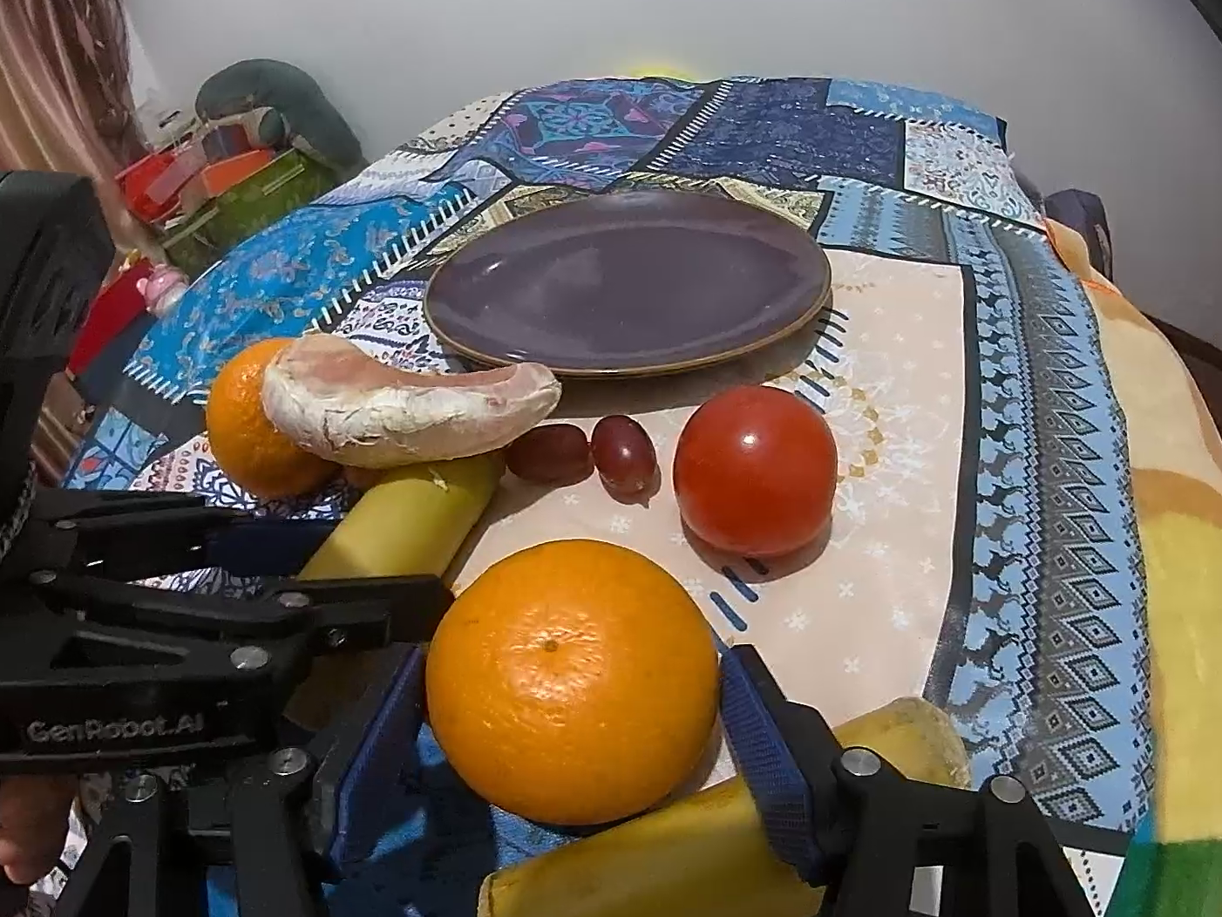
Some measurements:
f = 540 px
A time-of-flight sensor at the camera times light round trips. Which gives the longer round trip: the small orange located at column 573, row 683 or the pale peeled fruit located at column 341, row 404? the pale peeled fruit
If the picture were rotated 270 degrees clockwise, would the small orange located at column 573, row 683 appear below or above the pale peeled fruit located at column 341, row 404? above
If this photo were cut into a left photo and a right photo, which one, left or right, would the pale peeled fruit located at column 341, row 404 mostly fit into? left
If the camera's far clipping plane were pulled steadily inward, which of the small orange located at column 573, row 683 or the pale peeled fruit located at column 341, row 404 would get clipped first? the pale peeled fruit
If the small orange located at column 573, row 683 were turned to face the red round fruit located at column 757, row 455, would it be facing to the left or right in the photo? right
